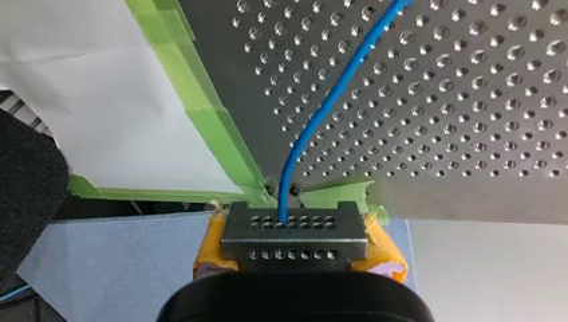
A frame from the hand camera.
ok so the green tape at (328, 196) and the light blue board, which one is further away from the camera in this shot light blue board
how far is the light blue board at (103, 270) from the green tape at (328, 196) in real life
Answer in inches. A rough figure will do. 15
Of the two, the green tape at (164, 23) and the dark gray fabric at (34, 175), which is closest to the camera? green tape
